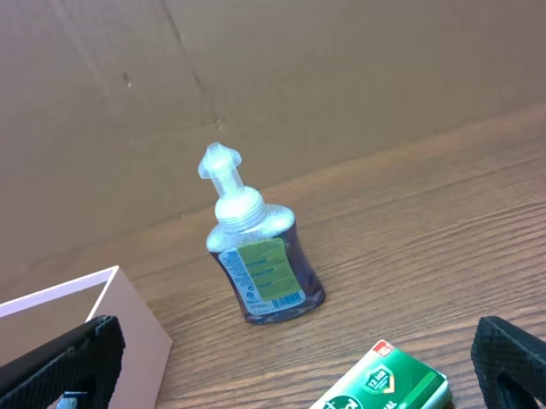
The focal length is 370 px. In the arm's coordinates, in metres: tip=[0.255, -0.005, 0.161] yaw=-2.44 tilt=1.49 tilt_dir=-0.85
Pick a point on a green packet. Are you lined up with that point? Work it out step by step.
Green packet: pixel (390, 382)
Spot straight below the gripper: below the picture
Offset right in the picture ≈ 0.016 m
Offset up in the picture ≈ 0.082 m
Picture right, in the arm's axes = (cos(yaw), sin(yaw)) = (cos(-2.44), sin(-2.44)) = (-0.764, -0.645)
Picture up, in the arm's axes = (-sin(yaw), cos(yaw)) = (0.645, -0.764)
Move = offset right × picture right + offset up × picture up = 0.016 × (-0.764, -0.645) + 0.082 × (0.645, -0.764) = (0.041, -0.073) m
Target = tip + move = (0.255, -0.005) + (0.041, -0.073) = (0.296, -0.078) m
Distance to move = √(0.041² + (-0.073)²) = 0.084 m
Lined up (within 0.02 m)? 0.084 ≥ 0.02, so no
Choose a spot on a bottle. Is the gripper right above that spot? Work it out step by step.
Bottle: pixel (254, 244)
Spot straight below the gripper: below the picture
Offset right in the picture ≈ -0.064 m
Offset up in the picture ≈ 0.188 m
Picture right, in the arm's axes = (cos(yaw), sin(yaw)) = (cos(-2.44), sin(-2.44)) = (-0.764, -0.645)
Picture up, in the arm's axes = (-sin(yaw), cos(yaw)) = (0.645, -0.764)
Move = offset right × picture right + offset up × picture up = -0.064 × (-0.764, -0.645) + 0.188 × (0.645, -0.764) = (0.170, -0.102) m
Target = tip + move = (0.255, -0.005) + (0.170, -0.102) = (0.425, -0.107) m
Distance to move = √(0.170² + (-0.102)²) = 0.198 m
Lined up (within 0.02 m)? 0.198 ≥ 0.02, so no
